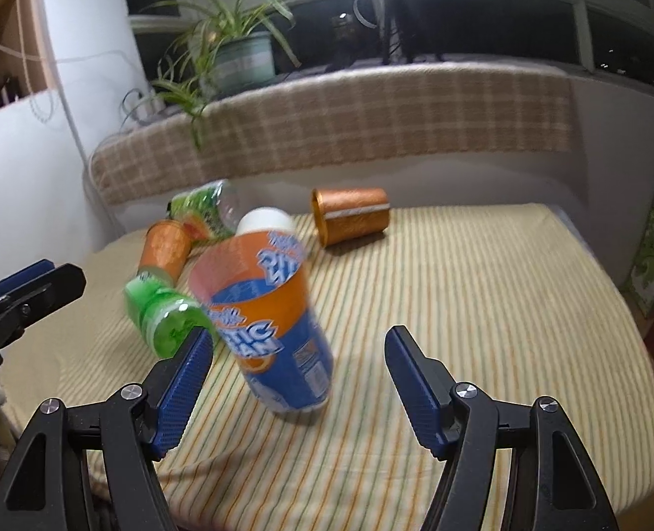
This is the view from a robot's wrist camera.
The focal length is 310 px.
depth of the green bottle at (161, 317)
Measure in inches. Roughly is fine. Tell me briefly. The depth is 9 in.
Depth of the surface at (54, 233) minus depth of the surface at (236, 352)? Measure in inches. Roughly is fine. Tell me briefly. Just about 11 in.
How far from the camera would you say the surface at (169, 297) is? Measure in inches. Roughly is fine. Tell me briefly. Roughly 9 in from the viewpoint.
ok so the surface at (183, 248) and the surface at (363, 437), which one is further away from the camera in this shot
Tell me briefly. The surface at (183, 248) is the more distant one.
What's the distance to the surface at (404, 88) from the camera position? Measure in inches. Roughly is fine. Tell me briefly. Around 14 in.
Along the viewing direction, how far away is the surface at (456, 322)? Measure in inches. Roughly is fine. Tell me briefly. I'd say 10 in.
